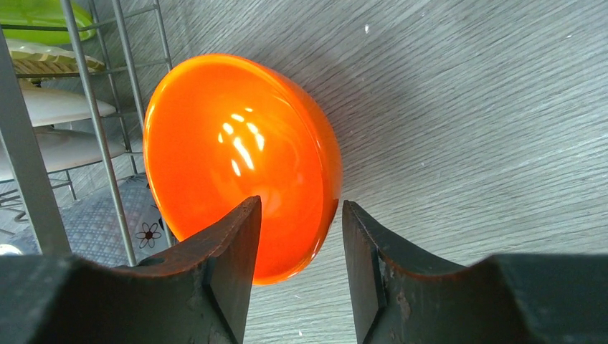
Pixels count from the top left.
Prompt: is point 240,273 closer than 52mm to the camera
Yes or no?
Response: No

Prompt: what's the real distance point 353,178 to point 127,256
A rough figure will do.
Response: 130mm

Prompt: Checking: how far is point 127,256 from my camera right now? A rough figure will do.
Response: 165mm

